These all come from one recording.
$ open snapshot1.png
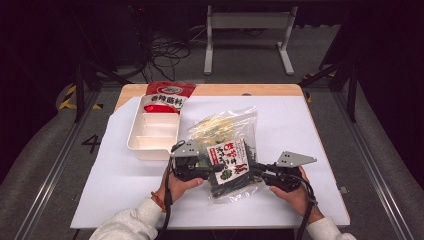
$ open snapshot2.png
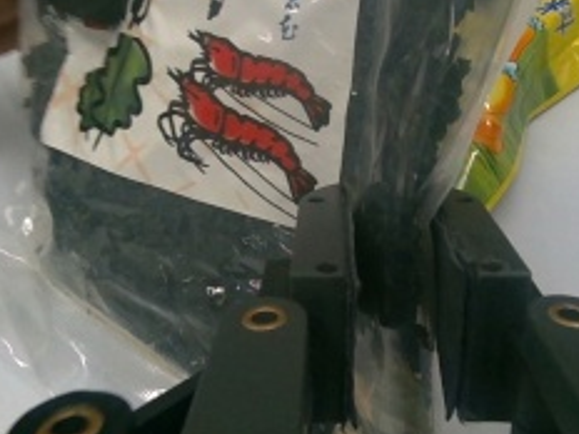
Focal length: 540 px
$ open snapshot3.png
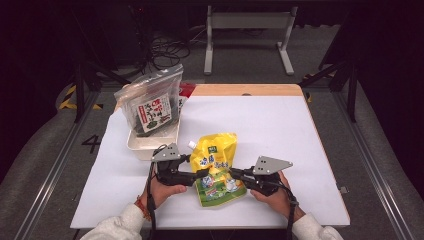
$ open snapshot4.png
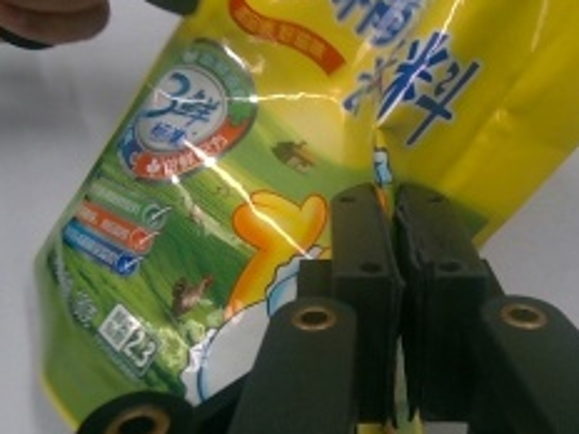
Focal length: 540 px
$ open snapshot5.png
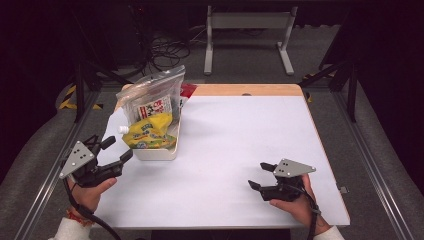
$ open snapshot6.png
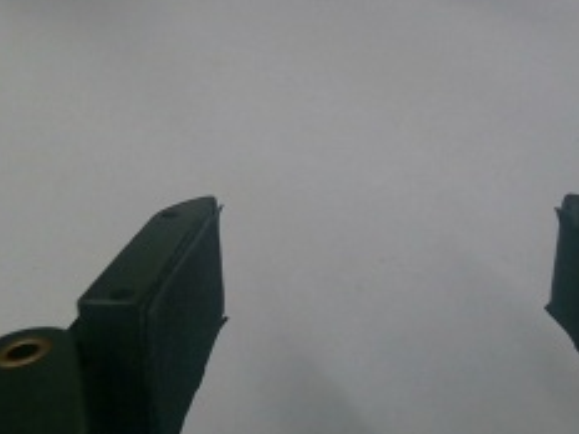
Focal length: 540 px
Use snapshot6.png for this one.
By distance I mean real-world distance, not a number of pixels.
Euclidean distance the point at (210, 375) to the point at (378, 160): 0.101m
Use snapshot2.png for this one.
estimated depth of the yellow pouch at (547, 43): 0.199m
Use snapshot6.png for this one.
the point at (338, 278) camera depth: 0.179m
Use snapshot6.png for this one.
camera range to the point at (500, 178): 0.200m
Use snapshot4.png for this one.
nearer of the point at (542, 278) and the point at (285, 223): the point at (285, 223)
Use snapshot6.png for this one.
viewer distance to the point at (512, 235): 0.183m
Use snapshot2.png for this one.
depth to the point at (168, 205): 0.168m
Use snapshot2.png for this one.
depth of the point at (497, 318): 0.073m
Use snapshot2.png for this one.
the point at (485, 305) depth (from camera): 0.073m
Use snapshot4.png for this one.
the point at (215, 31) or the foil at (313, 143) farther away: the point at (215, 31)
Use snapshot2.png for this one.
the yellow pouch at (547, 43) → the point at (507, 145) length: 0.057m
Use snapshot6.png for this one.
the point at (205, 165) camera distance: 0.214m
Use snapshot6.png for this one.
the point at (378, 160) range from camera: 0.210m
